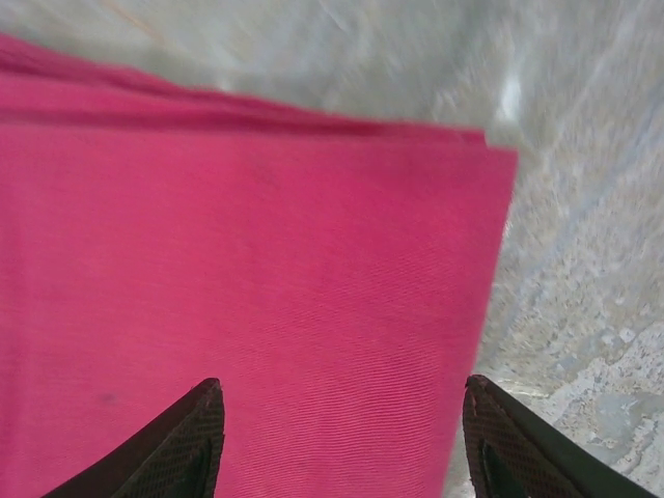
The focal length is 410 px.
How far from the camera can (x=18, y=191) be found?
20.7 cm

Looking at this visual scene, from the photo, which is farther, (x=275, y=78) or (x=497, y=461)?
(x=275, y=78)

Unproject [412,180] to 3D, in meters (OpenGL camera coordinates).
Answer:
(0.033, 0.031, -0.178)

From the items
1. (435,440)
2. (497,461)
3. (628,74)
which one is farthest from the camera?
(435,440)

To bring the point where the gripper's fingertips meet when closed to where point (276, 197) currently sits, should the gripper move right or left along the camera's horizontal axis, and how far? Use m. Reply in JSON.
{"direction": "left", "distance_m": 0.029}

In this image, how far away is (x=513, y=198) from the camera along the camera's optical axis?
0.574ft

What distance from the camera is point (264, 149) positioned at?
0.606 ft

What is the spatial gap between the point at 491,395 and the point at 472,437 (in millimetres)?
15

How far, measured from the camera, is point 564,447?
0.201 ft

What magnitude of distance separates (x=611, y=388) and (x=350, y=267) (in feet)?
0.414

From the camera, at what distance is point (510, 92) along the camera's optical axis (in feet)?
0.558

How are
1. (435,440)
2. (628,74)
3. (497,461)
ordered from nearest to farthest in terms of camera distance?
(497,461) → (628,74) → (435,440)

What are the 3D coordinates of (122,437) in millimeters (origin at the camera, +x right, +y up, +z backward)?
(-115, -100, -217)

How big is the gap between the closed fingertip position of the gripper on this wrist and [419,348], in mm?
98

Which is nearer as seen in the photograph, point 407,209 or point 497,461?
point 497,461

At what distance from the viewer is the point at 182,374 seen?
0.680ft

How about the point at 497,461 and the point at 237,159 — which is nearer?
the point at 497,461

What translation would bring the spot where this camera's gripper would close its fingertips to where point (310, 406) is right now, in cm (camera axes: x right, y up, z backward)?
(-1.4, -4.1, -10.4)

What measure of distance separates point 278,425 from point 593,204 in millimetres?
177

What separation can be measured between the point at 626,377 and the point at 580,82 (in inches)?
4.99

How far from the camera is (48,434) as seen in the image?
0.737 ft

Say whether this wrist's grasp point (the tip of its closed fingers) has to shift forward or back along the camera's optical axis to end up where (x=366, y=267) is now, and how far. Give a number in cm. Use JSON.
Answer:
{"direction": "forward", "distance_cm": 9.1}

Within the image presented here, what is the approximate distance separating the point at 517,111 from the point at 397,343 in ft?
0.372

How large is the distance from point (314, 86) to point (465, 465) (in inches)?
7.51

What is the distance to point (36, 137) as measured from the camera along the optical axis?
8.02 inches

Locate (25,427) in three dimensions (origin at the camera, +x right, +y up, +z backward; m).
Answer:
(-0.174, -0.099, -0.226)

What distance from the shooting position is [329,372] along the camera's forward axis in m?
0.194
